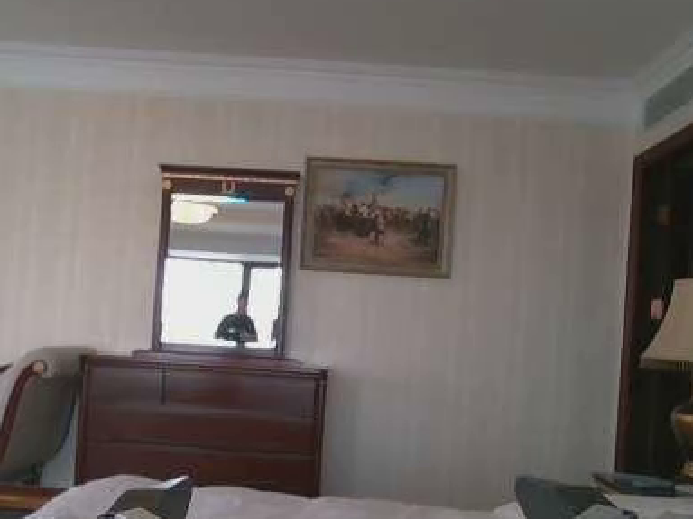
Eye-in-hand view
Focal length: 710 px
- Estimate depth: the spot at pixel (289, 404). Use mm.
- It's roughly 3175 mm from the lens.
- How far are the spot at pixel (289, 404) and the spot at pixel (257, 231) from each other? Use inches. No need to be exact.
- They're about 38 in apart.
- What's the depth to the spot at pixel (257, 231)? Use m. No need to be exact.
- Looks like 3.69 m.
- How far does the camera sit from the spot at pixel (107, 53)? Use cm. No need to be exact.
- Depth: 373 cm.
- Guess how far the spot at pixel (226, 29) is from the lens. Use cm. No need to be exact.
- Close to 341 cm.
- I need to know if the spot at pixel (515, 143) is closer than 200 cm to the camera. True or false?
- False
